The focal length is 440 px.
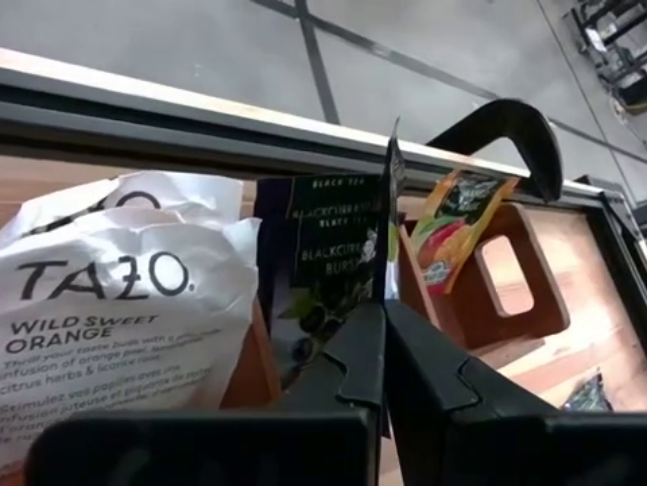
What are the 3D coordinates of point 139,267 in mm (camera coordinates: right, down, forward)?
(-35, 5, 84)

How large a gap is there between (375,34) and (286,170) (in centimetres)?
211.1

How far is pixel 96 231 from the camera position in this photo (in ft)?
0.26

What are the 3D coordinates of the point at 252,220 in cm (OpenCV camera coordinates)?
(-1.7, -0.5, 11.0)

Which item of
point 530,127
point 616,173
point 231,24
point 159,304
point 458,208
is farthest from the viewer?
point 616,173

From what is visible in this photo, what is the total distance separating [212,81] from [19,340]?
138.3 cm

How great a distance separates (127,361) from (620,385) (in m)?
0.41

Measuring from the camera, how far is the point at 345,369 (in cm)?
6.8

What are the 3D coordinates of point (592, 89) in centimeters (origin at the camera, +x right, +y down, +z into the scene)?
(258.2, -147.0, 402.7)

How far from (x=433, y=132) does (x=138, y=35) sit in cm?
129.1

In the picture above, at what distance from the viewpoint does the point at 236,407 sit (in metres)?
0.12

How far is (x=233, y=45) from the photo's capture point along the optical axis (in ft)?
4.78

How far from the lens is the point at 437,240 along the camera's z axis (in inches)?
7.75

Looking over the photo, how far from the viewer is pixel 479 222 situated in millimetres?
215

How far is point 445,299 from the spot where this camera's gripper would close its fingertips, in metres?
0.14

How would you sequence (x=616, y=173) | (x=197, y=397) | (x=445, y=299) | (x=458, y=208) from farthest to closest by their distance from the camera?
(x=616, y=173) > (x=445, y=299) > (x=458, y=208) > (x=197, y=397)

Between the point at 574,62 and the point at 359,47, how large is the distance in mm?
3313

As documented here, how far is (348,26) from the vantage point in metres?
1.96

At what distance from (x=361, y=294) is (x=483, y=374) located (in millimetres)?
78

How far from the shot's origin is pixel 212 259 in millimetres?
100

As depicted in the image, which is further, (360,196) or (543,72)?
(543,72)

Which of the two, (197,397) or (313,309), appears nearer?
(197,397)

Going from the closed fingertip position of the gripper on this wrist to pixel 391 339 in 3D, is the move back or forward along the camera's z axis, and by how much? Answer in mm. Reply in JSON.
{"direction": "back", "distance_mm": 24}

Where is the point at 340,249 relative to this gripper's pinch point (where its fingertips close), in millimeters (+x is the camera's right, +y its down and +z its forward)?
(-11, -18, 30)

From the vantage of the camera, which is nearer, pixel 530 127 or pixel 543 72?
pixel 530 127

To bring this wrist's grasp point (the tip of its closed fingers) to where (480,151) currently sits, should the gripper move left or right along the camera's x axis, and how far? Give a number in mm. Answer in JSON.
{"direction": "right", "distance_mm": 128}

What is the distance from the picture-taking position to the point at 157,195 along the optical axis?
0.10m
